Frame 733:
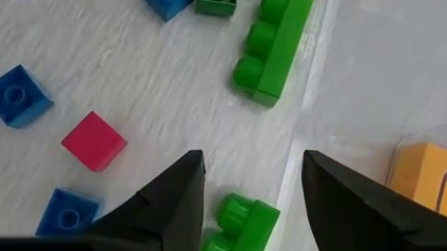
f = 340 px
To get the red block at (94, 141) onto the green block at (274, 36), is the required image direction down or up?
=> Up.
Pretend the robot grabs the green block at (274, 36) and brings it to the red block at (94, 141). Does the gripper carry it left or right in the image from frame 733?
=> Left.
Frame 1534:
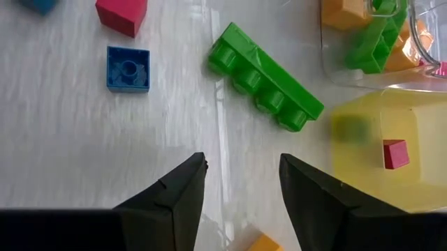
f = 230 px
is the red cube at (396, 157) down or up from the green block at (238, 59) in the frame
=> Down.
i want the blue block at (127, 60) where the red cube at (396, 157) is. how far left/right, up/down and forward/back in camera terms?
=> 287 millimetres right, 91 millimetres down, 93 millimetres forward.
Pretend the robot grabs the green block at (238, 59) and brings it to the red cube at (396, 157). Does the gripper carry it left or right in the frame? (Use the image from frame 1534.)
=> Right.
